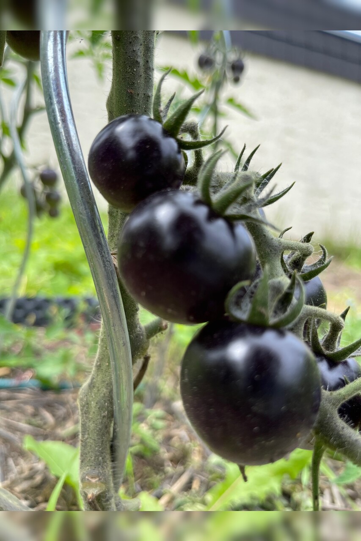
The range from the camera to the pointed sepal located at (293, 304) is 21.0 centimeters.
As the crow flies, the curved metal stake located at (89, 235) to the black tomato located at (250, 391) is 7.7 centimeters.
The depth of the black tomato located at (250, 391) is 20.0 centimeters.
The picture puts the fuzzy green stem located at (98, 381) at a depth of 27.3 centimeters.
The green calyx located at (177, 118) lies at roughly 23.4 centimeters from the camera.
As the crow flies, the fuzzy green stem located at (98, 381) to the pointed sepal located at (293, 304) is 10.0 centimeters.
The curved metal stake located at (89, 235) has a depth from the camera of 22.9 centimeters.
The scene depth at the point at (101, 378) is 27.2 centimeters.
